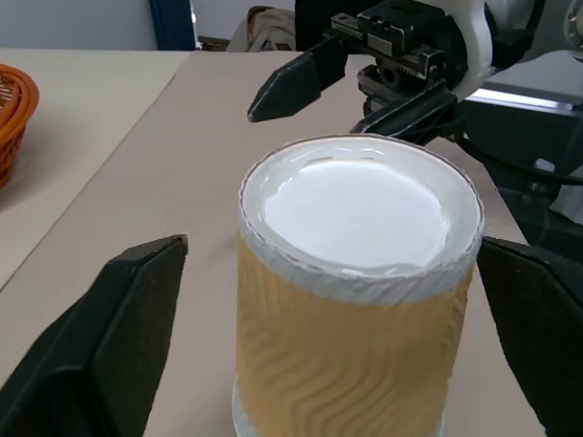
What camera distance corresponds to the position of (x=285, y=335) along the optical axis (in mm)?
103

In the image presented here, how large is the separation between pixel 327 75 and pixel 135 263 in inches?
7.72

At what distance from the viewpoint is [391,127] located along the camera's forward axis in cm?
18.2

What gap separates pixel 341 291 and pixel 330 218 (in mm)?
23

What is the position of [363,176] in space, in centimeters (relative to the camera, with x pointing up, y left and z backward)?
(1.2, -2.1, -12.1)

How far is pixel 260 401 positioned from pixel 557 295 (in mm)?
86

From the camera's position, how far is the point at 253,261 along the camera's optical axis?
102 millimetres

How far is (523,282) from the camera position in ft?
0.265

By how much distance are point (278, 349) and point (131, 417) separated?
1.76 inches

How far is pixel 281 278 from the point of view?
0.096 meters

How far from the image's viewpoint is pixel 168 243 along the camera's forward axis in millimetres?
94

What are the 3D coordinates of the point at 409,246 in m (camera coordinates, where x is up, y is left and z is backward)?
(-0.007, -0.027, -0.097)

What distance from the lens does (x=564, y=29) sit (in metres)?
0.268

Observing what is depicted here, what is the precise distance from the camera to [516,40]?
226 millimetres

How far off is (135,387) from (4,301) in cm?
26.4

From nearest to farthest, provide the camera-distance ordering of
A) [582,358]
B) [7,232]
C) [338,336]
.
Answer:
[582,358] < [338,336] < [7,232]

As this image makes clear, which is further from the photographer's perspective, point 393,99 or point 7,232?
point 7,232

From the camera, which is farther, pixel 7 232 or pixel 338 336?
pixel 7 232

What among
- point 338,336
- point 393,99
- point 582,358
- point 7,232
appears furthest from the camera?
point 7,232

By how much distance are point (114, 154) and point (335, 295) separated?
1.276 ft

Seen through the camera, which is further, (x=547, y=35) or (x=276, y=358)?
(x=547, y=35)

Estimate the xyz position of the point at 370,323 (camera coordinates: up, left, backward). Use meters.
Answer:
(-0.023, -0.018, -0.093)

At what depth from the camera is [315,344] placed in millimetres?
99
